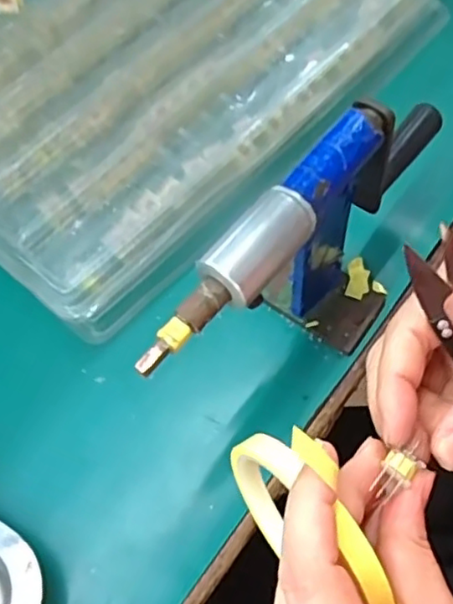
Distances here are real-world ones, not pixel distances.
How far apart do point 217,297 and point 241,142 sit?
0.180m

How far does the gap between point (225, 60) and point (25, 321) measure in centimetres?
20.1

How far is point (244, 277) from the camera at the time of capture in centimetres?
23.9

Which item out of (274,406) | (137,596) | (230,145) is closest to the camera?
(137,596)

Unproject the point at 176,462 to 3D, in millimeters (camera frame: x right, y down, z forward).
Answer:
(-26, 85, 333)

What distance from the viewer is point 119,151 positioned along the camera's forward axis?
1.290 ft

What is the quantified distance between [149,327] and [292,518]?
0.639 feet

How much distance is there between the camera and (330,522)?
0.626ft

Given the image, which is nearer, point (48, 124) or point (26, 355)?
point (26, 355)

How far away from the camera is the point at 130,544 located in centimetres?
31.8

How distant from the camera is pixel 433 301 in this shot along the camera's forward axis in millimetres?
229

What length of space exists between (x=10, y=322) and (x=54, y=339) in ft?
0.092

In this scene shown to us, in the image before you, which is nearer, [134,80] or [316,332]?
[316,332]

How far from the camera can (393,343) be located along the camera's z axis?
237 mm

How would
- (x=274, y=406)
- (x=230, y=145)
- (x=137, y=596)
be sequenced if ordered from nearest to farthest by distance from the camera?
(x=137, y=596), (x=274, y=406), (x=230, y=145)

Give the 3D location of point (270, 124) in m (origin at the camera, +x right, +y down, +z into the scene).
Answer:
(0.027, -0.104, 0.400)

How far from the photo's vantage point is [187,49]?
426 millimetres

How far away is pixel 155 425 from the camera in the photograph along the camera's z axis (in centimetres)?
34.2

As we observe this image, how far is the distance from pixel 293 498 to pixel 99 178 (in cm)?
25.2

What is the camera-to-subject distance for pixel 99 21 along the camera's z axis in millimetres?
433

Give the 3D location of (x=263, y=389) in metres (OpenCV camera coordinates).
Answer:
(0.020, 0.049, 0.347)

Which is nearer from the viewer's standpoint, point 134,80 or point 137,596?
point 137,596
